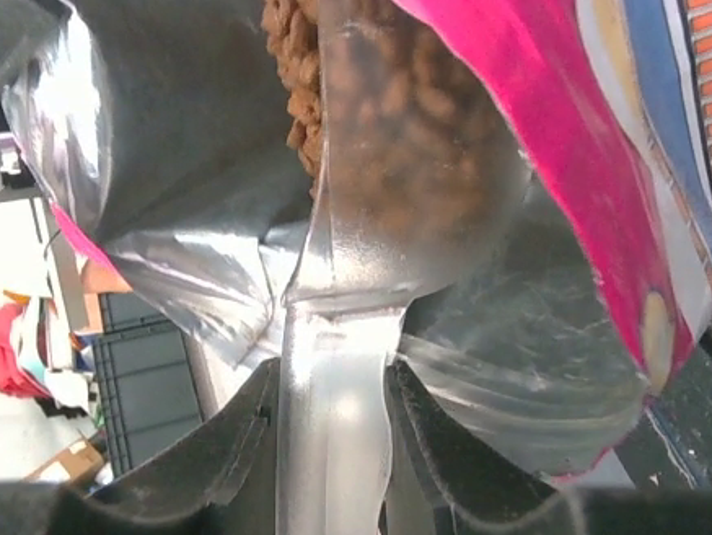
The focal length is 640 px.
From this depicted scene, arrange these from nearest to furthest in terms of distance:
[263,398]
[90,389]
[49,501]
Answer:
[49,501], [263,398], [90,389]

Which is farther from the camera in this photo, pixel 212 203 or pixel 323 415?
pixel 212 203

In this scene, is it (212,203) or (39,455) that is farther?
(39,455)

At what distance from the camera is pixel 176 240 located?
19.3cm

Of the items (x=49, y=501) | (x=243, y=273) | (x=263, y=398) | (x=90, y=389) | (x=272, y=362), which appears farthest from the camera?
(x=90, y=389)

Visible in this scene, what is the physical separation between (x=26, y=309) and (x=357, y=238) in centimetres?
290.5

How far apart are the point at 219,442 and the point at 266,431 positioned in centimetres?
1.0

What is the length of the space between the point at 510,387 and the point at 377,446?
4.1cm

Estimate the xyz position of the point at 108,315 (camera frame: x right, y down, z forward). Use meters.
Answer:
(-1.016, 0.197, 2.588)

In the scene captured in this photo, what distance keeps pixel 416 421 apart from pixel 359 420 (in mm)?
28

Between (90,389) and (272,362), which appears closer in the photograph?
(272,362)

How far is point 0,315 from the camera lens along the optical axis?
8.844 ft

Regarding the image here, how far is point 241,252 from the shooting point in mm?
185

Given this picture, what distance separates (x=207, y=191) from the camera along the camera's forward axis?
0.198 metres

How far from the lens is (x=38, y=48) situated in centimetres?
17.5

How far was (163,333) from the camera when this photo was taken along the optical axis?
2.568m

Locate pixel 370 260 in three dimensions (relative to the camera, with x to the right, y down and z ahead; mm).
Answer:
(3, -1, 123)

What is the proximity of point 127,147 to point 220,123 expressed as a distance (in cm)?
2.9

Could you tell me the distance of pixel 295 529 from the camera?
12.2 centimetres

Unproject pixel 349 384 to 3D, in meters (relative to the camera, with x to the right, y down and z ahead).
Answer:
(-0.001, 0.023, 0.127)

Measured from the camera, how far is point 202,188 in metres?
0.199

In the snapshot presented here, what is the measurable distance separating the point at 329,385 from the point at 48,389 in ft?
9.068

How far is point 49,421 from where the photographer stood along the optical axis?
2.627 meters
